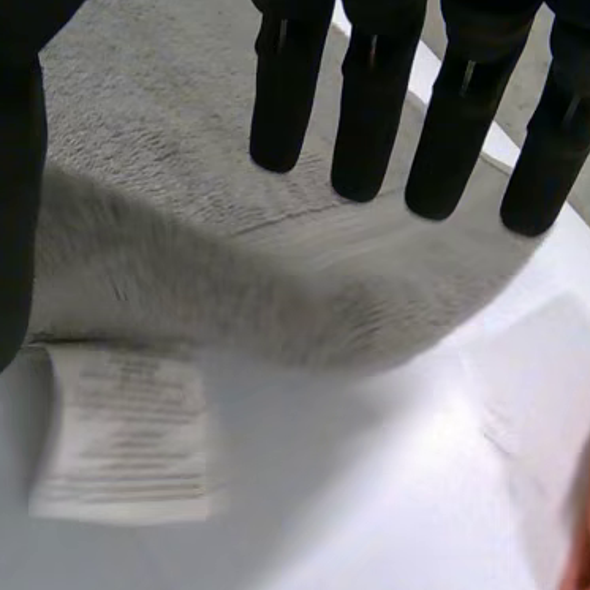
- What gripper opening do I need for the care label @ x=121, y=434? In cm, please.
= 4.2
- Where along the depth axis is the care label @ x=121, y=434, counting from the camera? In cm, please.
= 15.6
